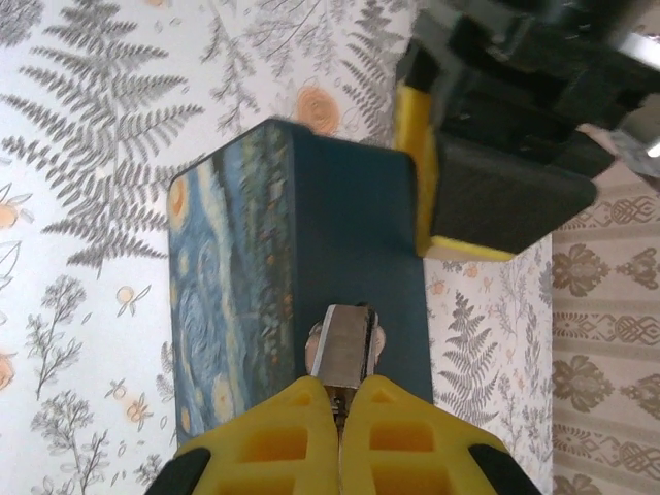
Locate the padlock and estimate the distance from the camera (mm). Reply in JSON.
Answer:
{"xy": [341, 345], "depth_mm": 94}

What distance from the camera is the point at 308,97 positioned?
1.007 ft

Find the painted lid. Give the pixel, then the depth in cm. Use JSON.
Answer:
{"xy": [232, 288], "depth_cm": 16.9}

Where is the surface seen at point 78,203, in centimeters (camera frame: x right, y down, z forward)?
(-13.4, -2.3, 21.1)

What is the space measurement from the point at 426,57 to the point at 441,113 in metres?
0.058

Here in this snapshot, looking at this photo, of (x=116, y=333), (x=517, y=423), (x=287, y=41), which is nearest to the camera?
(x=116, y=333)

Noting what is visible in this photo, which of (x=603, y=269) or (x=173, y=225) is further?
(x=603, y=269)

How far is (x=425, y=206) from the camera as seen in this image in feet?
0.487

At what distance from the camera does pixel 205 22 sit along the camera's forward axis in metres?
0.261

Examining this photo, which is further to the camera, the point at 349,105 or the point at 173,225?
the point at 349,105

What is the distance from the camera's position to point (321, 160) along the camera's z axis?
145 millimetres

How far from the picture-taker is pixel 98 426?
20.8 centimetres

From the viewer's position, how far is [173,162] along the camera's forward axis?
243 mm

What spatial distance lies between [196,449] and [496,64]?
122 mm

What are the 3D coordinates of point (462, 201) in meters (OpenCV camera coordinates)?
(0.043, -0.015, 0.134)

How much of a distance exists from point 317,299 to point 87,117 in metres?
0.174

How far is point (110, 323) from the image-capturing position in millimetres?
216

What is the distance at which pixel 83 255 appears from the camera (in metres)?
0.210

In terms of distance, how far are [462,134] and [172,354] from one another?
7.65 inches
